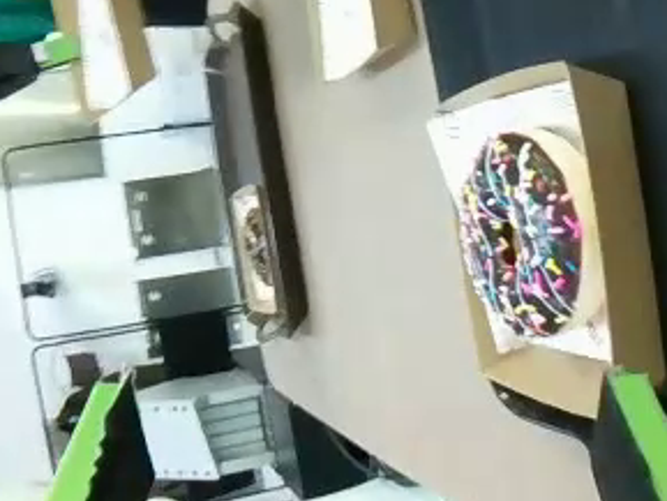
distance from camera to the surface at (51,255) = 403.5 centimeters.
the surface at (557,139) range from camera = 32.3 centimeters.
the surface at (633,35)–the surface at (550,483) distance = 24.8 centimeters.
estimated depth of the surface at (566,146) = 31.8 centimeters.
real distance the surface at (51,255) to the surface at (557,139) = 400.2 centimeters.
